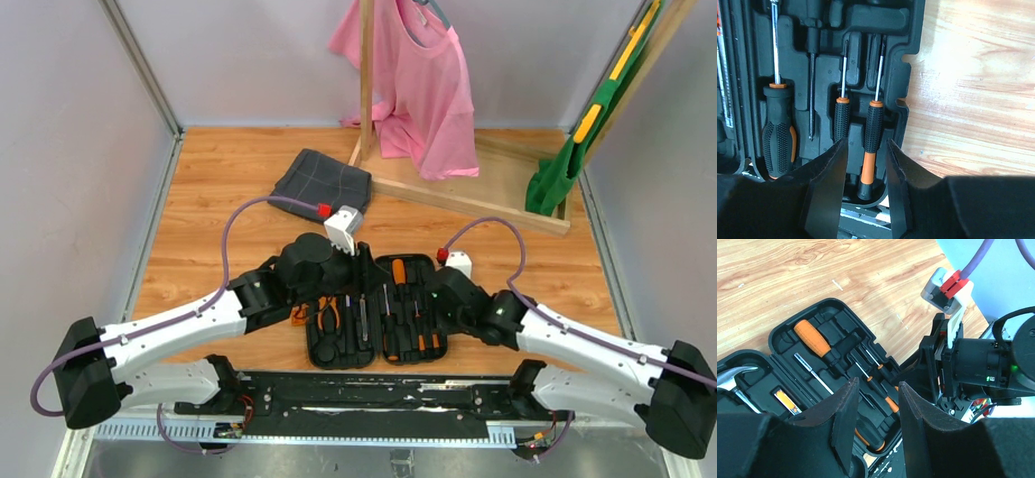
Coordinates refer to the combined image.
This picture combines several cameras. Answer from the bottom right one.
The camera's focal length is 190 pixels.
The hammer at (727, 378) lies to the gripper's left.
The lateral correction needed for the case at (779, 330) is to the left.
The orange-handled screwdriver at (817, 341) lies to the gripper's left.
